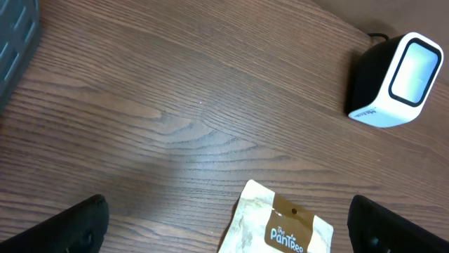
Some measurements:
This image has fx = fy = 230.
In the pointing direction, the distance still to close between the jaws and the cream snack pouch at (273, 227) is 13 cm.
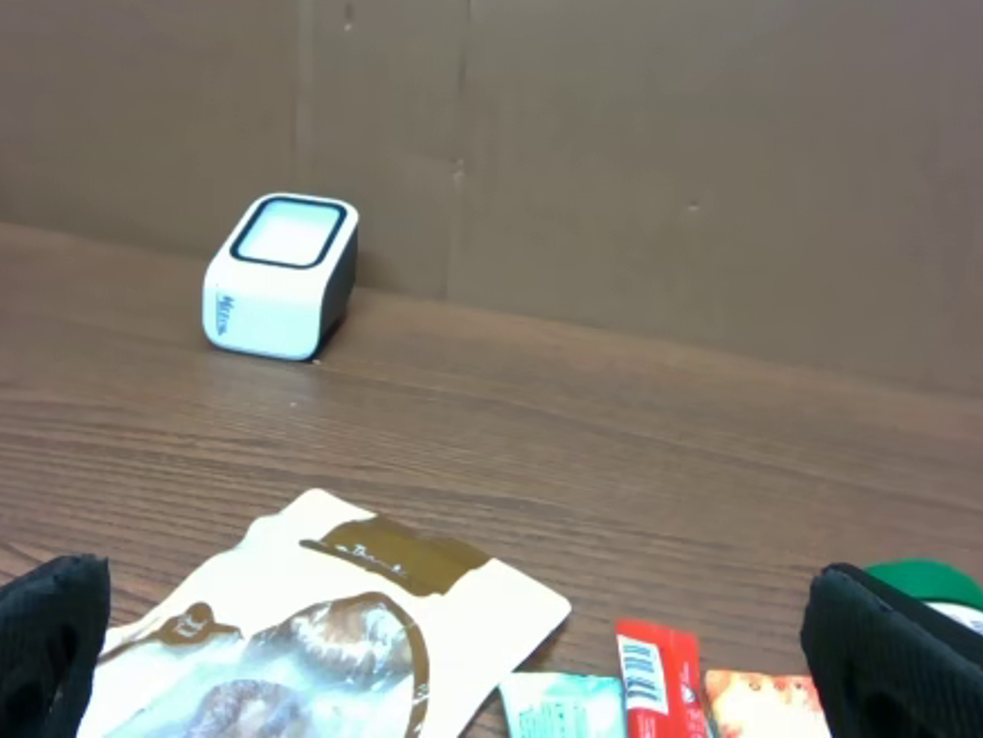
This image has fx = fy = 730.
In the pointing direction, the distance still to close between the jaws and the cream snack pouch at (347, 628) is 14 cm.
